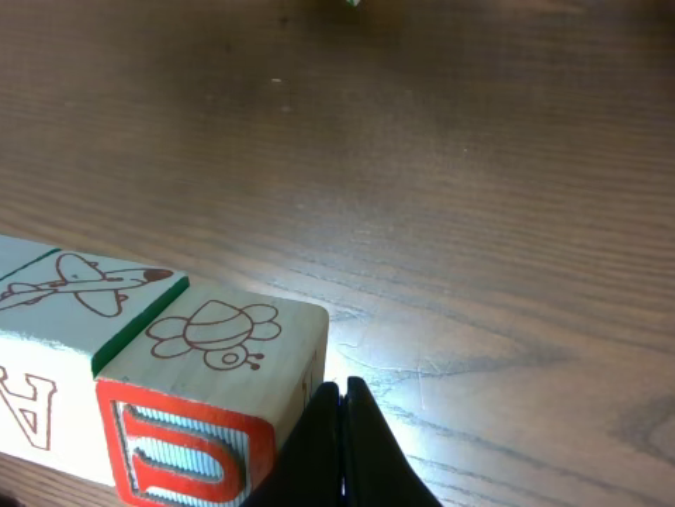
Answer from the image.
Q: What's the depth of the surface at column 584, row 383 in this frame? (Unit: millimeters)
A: About 249 millimetres.
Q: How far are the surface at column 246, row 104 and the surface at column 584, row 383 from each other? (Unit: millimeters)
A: About 249 millimetres.
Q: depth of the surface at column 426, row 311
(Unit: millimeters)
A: About 262 millimetres.
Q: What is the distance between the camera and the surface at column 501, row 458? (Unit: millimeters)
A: About 260 millimetres.
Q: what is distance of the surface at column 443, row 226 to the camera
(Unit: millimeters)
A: About 257 millimetres.
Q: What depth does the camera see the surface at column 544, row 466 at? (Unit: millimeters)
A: About 256 millimetres.
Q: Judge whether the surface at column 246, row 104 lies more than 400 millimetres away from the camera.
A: No.
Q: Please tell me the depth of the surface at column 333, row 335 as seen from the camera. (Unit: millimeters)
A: About 274 millimetres.
